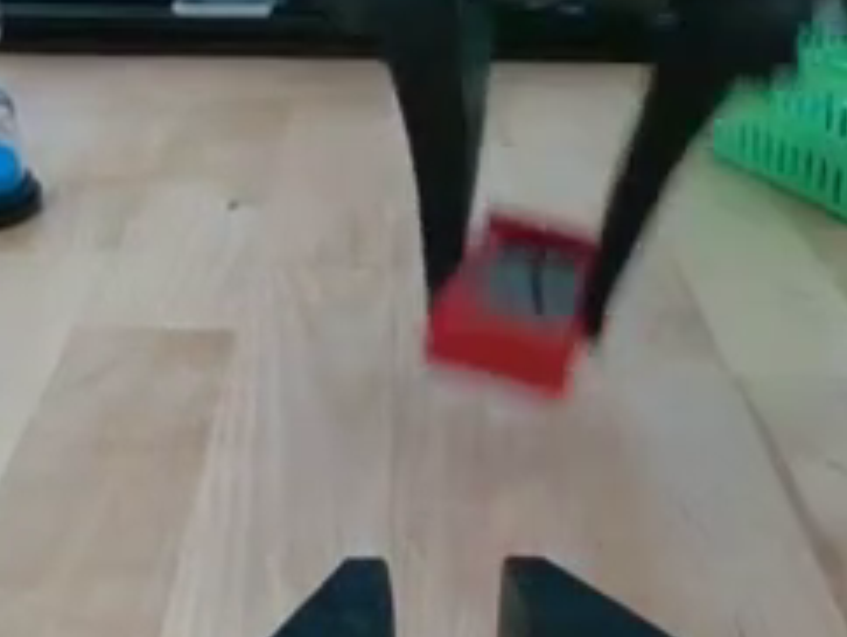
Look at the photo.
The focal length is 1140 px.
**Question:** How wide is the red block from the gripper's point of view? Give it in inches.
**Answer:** I'd say 1.2 inches.

